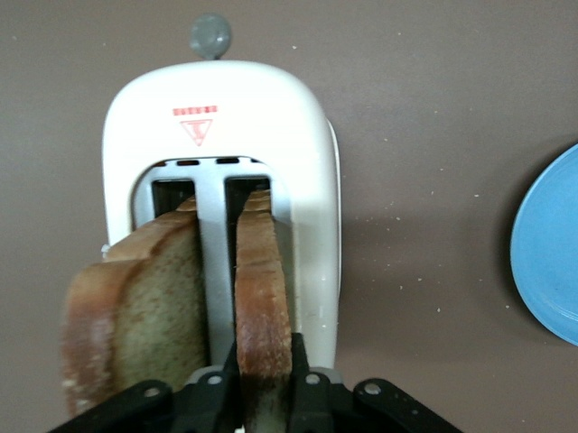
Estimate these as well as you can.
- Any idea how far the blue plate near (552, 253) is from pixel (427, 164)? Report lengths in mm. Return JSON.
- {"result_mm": 136}
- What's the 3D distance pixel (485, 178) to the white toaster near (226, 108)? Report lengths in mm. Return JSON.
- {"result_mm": 253}
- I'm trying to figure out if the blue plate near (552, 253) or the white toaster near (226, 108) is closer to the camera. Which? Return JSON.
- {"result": "white toaster"}
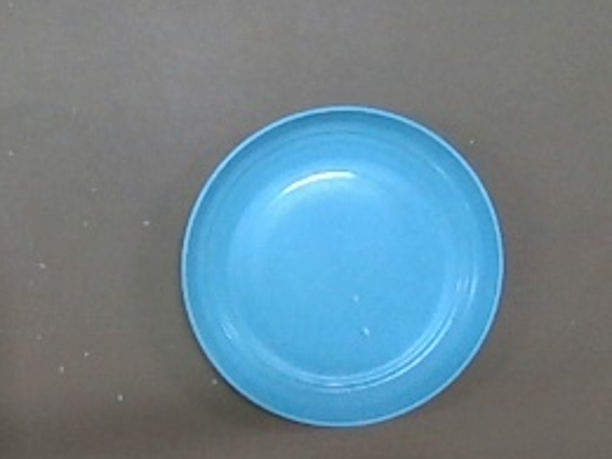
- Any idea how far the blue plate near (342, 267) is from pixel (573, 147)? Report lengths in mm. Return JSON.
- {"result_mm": 164}
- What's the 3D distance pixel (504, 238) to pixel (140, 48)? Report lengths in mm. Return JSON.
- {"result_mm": 262}
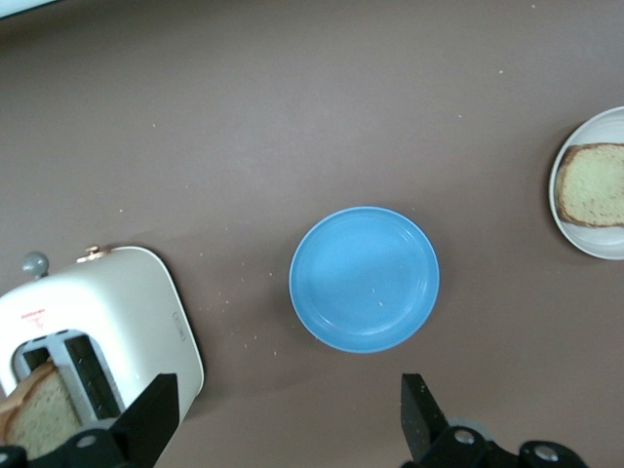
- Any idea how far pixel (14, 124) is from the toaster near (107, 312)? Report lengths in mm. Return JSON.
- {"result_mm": 311}
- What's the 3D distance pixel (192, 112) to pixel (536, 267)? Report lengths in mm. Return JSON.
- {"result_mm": 511}
